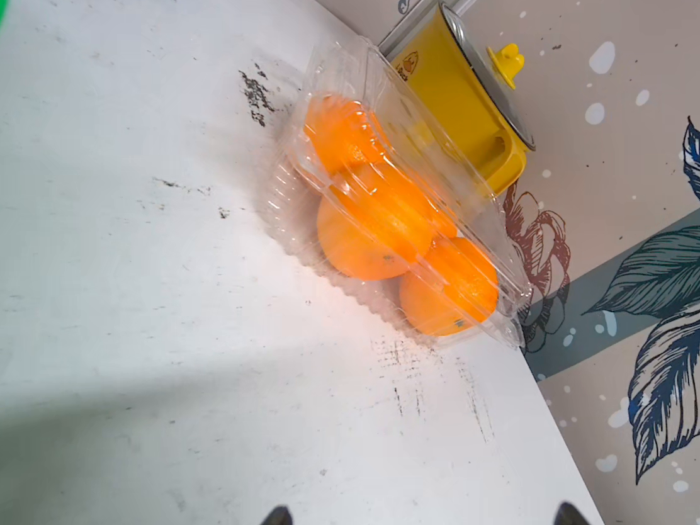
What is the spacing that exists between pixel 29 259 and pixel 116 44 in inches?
5.58

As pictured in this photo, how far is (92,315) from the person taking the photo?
0.177m

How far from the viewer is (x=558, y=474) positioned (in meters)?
0.380

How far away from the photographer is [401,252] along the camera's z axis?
0.806ft

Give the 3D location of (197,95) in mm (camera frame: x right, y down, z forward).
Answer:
(-91, -96, 288)

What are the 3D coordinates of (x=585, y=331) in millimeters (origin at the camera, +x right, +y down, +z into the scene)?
(289, 79, 479)

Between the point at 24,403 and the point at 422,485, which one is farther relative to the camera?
the point at 422,485

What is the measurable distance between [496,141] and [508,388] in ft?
0.742

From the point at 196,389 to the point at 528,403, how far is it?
34.3 cm

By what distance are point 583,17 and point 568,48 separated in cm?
3.5

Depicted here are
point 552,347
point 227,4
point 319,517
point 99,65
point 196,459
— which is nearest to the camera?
point 196,459

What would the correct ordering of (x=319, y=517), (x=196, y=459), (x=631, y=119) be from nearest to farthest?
1. (x=196, y=459)
2. (x=319, y=517)
3. (x=631, y=119)

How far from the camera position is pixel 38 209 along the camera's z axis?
0.606ft

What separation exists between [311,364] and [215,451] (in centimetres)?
7.0

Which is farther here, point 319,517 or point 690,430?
point 690,430

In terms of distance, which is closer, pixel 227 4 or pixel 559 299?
pixel 227 4

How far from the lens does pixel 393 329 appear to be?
307 mm

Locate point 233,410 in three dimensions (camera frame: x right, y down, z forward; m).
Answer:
(-0.049, 0.061, 0.194)

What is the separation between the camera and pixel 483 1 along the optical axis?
0.602 meters

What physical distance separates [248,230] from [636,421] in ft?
1.525

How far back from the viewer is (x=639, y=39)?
44.6 centimetres

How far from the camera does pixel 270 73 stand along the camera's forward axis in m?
0.371

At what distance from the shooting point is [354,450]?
8.96 inches
